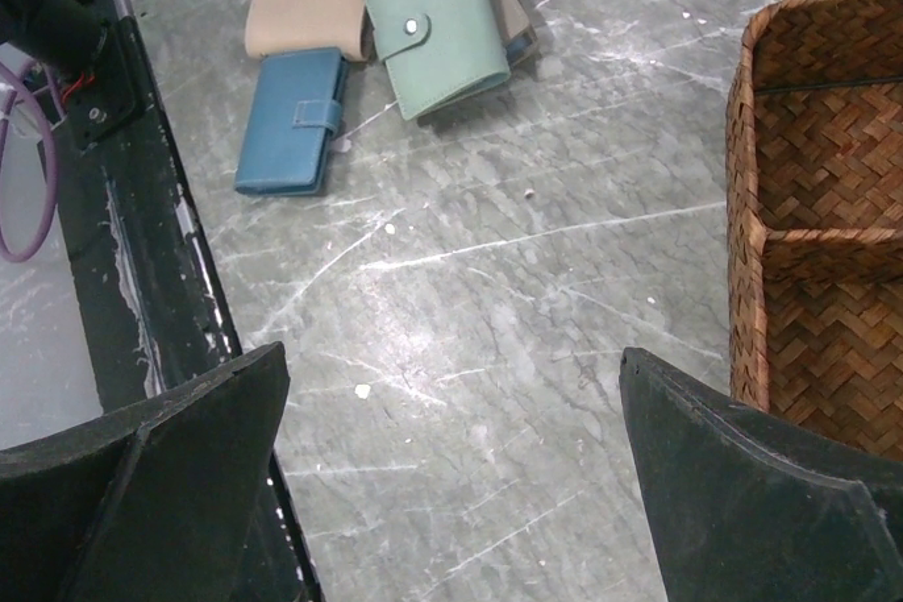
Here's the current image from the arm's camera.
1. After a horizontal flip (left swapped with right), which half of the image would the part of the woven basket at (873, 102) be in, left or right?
left
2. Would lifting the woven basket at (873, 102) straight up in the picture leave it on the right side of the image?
yes
